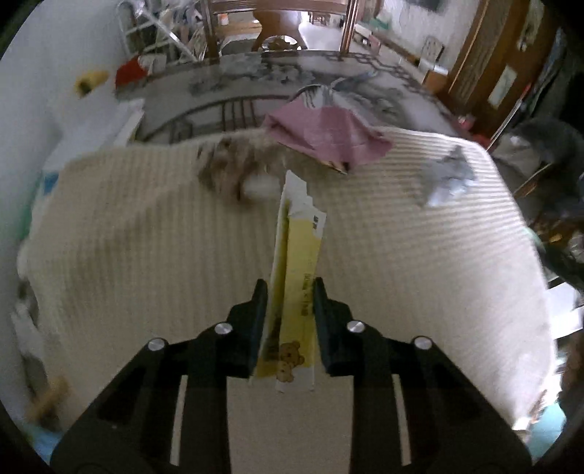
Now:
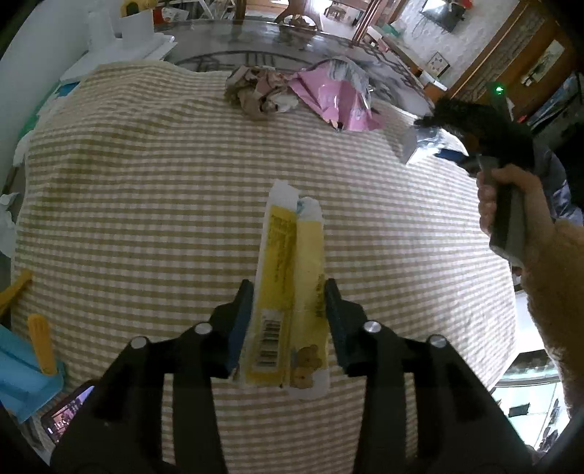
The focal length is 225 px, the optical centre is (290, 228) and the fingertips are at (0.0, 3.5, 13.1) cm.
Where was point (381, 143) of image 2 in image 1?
[394, 186]
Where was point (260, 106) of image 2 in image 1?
[236, 193]
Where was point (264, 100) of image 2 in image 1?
[239, 186]
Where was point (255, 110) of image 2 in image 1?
[232, 199]
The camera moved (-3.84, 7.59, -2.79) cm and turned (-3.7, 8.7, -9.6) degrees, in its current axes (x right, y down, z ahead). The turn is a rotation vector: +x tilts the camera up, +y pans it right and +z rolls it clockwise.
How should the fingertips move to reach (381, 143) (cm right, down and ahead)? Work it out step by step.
In image 1: (394, 186)
Lens distortion: too large to triangulate
Depth ≈ 28.0 cm
Right of the camera ≈ 12.8 cm
Down from the camera ≈ -11.9 cm
From the fingertips = (right, down, depth) − fingertips = (12.8, -11.9, 28.0) − (0.0, 3.5, 13.1) = (12.8, -15.4, 14.9) cm
Between the fingers? no
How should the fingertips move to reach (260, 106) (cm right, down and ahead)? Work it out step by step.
In image 1: (236, 193)
Lens distortion: too large to triangulate
Depth ≈ 21.5 cm
Right of the camera ≈ -3.3 cm
Down from the camera ≈ -13.1 cm
From the fingertips = (right, down, depth) − fingertips = (-3.3, -13.1, 21.5) − (0.0, 3.5, 13.1) = (-3.3, -16.6, 8.4) cm
Between the fingers? no
